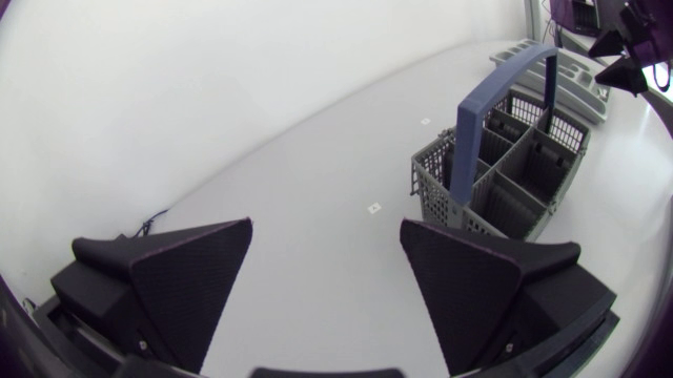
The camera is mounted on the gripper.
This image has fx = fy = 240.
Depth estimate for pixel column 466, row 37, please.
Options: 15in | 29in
29in
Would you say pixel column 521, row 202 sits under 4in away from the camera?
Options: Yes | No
No
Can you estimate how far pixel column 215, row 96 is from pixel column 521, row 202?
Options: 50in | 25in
25in
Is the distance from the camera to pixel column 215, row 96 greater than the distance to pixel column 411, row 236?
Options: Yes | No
Yes
